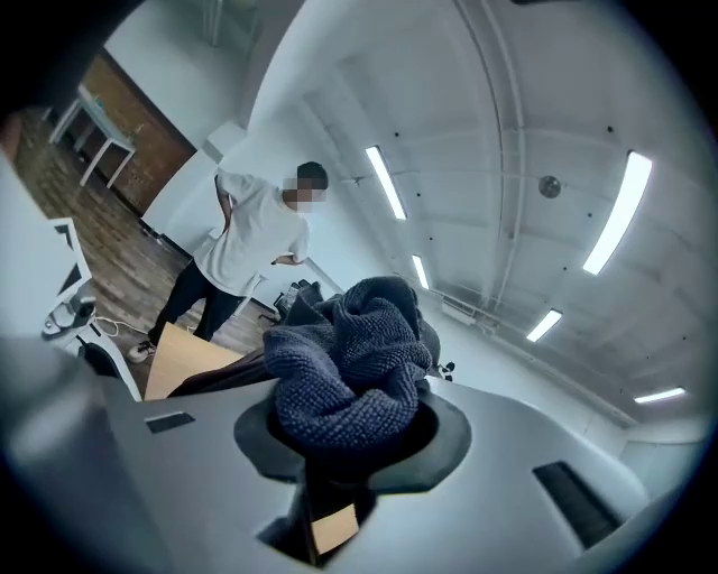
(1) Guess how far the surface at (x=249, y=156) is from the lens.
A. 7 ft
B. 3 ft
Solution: A. 7 ft
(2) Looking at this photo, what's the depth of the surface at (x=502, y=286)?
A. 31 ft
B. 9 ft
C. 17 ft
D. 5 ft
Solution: B. 9 ft
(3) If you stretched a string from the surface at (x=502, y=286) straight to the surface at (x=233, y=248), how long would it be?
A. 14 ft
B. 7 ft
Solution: A. 14 ft
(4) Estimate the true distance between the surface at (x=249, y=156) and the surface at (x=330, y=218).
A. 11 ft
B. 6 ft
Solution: B. 6 ft
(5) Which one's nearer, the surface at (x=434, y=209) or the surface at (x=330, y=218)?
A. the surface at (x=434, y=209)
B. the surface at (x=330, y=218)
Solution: A. the surface at (x=434, y=209)
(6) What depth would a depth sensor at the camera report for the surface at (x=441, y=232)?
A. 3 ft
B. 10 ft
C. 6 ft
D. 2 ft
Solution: B. 10 ft
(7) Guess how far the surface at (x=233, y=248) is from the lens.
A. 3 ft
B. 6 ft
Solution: A. 3 ft
